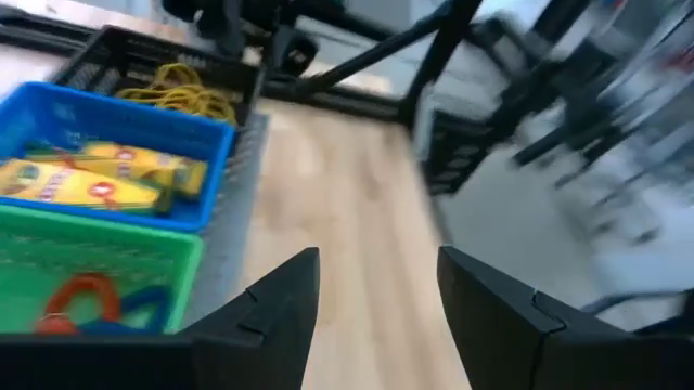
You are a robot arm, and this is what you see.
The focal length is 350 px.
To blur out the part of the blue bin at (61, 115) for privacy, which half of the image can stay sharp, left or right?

right

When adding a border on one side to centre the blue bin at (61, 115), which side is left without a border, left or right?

right

